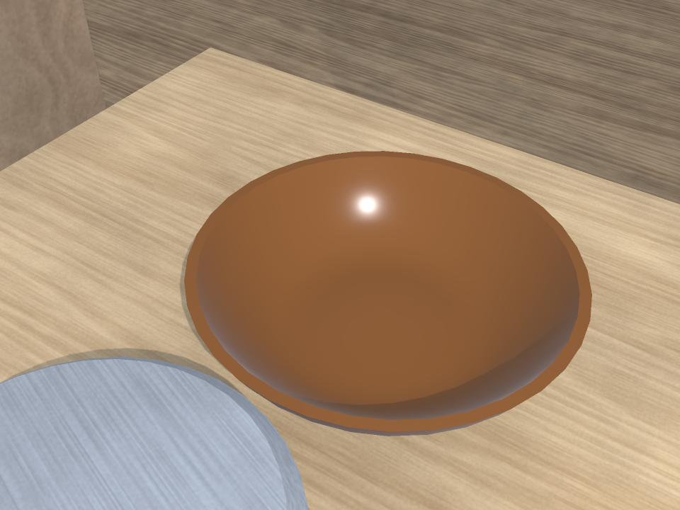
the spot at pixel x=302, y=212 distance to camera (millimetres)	227
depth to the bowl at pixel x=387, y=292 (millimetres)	219
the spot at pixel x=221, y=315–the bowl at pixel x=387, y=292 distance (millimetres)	52
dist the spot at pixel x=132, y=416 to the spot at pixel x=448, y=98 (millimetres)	1530
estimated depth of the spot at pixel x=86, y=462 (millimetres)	140
